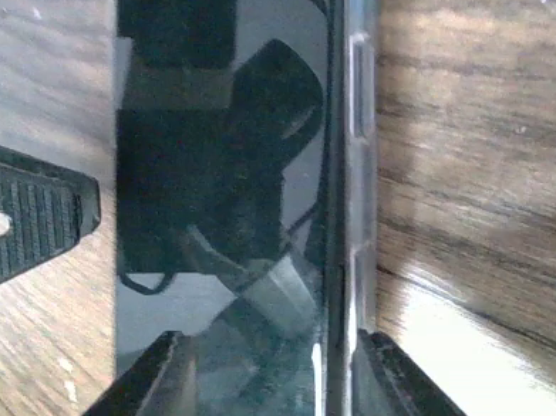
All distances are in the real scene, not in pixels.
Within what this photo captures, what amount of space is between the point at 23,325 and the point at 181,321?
0.122m

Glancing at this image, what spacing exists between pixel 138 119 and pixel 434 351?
0.088 m

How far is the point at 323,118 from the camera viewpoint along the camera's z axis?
108 millimetres

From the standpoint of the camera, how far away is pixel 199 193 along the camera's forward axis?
129mm

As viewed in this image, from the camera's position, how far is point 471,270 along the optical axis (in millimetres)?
108

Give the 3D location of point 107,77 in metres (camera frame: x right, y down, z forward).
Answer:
(-0.053, -0.041, 0.169)

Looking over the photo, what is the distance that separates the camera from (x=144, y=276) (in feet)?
0.473

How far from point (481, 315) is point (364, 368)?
33mm

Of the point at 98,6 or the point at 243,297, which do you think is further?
the point at 98,6

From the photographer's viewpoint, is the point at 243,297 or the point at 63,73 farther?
the point at 63,73

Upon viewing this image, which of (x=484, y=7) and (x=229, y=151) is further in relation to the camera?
(x=229, y=151)

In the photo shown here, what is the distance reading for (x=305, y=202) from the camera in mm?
112

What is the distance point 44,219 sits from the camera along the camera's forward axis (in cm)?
12.6

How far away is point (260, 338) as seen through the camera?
12.3cm

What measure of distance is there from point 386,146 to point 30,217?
0.081 m

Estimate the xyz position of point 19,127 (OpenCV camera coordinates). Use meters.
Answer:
(-0.099, -0.031, 0.207)

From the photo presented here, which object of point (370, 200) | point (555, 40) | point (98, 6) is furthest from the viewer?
point (98, 6)

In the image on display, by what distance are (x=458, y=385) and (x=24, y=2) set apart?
18.6 centimetres

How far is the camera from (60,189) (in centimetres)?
12.6

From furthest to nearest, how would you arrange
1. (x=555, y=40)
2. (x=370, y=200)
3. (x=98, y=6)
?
(x=98, y=6) → (x=370, y=200) → (x=555, y=40)

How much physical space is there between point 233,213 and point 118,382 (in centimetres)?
5.5

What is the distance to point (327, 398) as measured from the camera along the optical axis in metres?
0.114

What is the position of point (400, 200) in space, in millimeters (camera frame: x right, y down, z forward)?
(25, -2, 115)
